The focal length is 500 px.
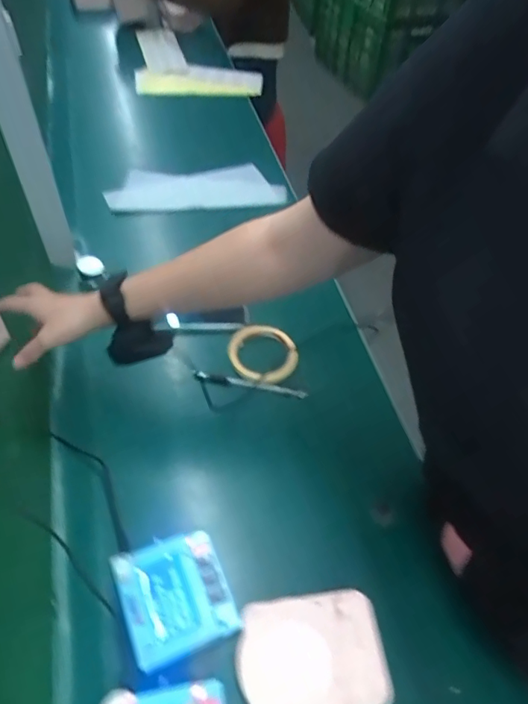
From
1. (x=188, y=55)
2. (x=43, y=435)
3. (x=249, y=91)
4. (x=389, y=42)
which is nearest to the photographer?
(x=43, y=435)

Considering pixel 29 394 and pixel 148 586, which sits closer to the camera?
pixel 148 586

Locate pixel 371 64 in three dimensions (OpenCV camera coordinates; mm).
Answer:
(512, -1366, 2378)

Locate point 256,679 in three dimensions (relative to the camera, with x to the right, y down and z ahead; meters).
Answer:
(-0.007, 0.288, 0.440)

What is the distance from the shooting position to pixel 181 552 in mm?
510

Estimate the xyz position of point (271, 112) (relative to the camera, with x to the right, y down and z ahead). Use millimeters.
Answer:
(24, -737, 1538)

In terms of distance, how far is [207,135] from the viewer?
1.339 metres

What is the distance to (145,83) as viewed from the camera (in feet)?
3.795

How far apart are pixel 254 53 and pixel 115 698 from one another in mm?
1536

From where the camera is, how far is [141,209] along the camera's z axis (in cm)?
88.9

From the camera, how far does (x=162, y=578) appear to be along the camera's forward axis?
49.3 cm

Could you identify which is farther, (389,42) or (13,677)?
(389,42)

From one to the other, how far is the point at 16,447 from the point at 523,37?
0.622 metres

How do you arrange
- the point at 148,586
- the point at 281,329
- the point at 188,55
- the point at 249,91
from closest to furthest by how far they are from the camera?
the point at 148,586
the point at 281,329
the point at 249,91
the point at 188,55

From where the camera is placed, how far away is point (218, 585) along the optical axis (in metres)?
0.505

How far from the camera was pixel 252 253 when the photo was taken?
478mm

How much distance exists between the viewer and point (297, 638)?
18.20 inches

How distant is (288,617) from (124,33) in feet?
4.921

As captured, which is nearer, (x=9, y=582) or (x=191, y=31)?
(x=9, y=582)

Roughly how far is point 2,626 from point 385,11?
2.606m

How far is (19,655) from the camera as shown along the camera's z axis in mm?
519

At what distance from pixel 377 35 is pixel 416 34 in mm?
185

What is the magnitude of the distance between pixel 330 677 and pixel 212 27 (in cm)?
153.6
